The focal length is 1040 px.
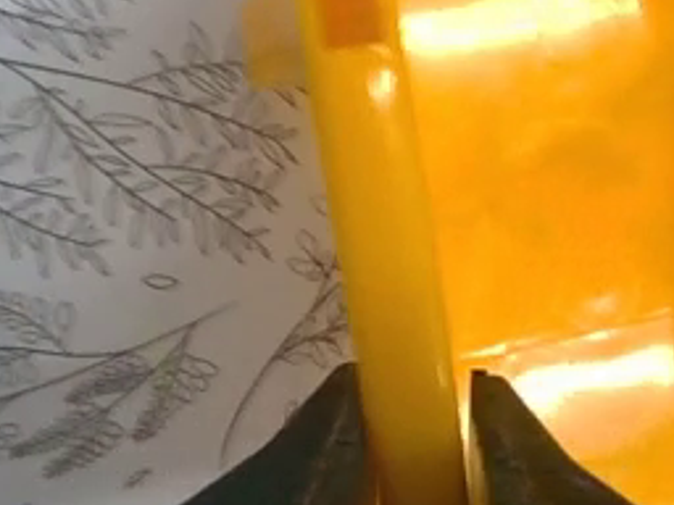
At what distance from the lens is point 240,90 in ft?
0.603

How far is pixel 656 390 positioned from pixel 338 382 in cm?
9.1

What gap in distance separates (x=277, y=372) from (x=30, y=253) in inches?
1.88

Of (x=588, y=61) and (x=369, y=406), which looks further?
(x=588, y=61)

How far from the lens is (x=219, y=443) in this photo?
19.2 centimetres

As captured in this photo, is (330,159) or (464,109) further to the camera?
(464,109)

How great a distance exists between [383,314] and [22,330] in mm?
91

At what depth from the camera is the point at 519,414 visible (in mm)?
119

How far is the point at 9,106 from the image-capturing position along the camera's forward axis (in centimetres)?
17.8

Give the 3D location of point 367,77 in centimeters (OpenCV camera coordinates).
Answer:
(0.3, -1.8, 11.0)

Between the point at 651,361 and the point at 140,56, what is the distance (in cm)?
11.1

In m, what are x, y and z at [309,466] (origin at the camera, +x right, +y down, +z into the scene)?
(-0.003, 0.021, 0.102)

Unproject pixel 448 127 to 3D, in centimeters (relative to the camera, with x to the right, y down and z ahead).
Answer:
(2.0, -2.2, 18.3)

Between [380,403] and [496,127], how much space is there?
0.083 meters

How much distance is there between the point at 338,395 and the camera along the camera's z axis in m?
0.127

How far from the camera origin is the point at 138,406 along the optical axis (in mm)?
188

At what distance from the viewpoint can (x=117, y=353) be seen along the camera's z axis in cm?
18.6

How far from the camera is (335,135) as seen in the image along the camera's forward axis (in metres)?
0.111

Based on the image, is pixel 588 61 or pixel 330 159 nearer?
pixel 330 159

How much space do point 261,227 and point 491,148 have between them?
0.143 ft

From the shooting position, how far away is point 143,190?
7.22 inches
